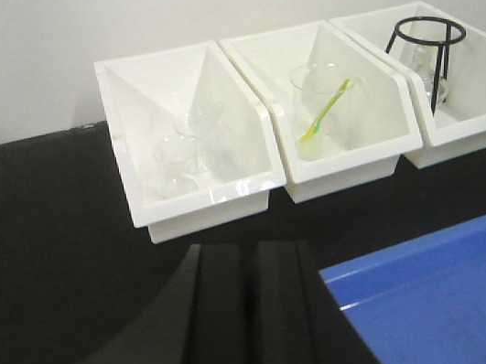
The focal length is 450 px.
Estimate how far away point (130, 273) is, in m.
0.449
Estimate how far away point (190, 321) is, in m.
0.081
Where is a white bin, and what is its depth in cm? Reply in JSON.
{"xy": [194, 143], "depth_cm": 56.7}
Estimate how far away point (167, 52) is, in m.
0.584
